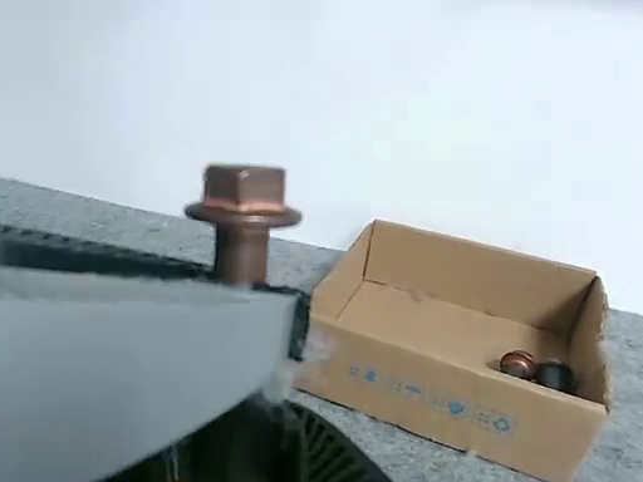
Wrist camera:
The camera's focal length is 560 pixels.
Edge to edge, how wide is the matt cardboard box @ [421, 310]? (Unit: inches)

6.2 inches

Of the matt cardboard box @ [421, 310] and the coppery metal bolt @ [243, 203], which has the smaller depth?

the coppery metal bolt

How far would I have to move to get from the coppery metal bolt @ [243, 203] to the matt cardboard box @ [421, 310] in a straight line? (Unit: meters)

0.332 meters

